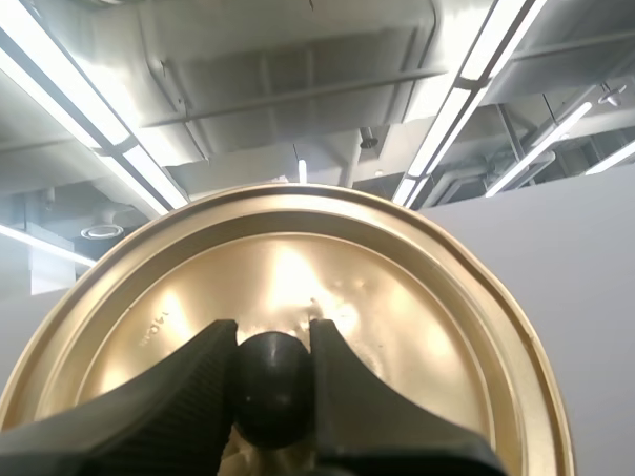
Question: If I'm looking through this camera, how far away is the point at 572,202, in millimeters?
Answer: 420 mm

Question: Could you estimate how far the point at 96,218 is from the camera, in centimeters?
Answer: 347.9 cm

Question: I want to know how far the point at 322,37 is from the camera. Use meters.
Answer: 1.870 m

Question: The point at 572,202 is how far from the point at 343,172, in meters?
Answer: 3.817 m

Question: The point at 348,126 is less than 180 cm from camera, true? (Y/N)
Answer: N

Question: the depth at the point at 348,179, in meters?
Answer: 4.274 m

